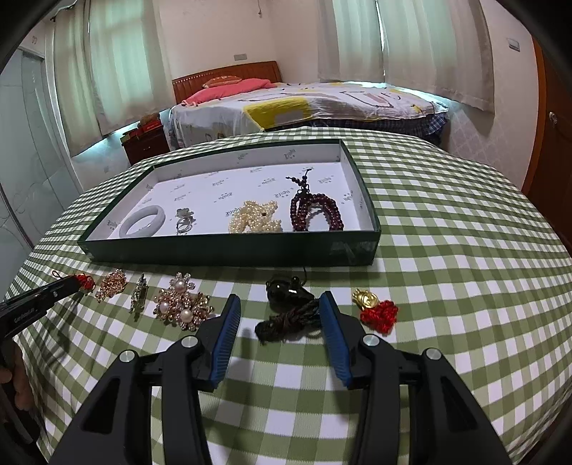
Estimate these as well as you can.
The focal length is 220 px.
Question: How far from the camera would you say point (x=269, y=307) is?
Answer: About 15cm

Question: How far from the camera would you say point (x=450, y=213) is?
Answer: About 19cm

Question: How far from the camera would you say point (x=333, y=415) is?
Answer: About 9cm

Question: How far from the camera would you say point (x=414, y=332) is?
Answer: About 11cm

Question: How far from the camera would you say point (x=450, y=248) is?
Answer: About 16cm

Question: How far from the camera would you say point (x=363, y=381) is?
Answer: About 6cm

